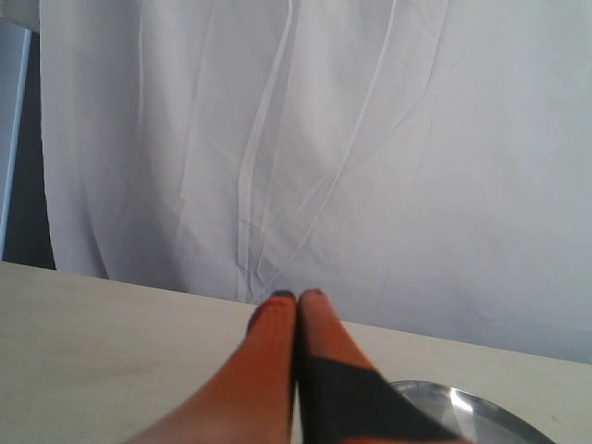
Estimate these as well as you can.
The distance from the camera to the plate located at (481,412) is 58.1 cm.
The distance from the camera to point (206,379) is 50.2 cm.
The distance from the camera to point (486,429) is 54.7 cm.
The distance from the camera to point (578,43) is 74.9 cm.
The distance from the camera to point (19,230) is 83.3 cm.
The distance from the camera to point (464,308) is 90.4 cm.
